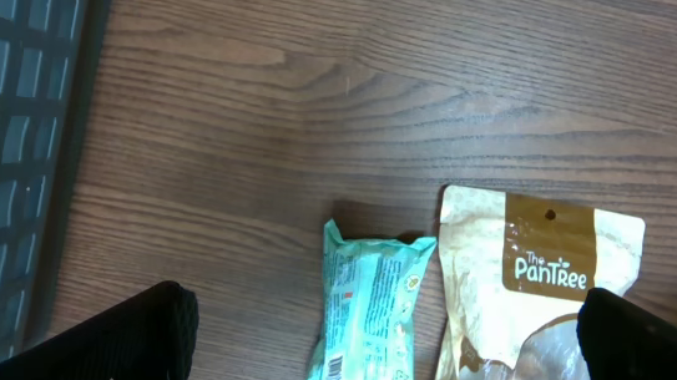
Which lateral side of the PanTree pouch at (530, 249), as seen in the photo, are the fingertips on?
Left.
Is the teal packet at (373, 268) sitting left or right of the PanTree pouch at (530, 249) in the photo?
Left.
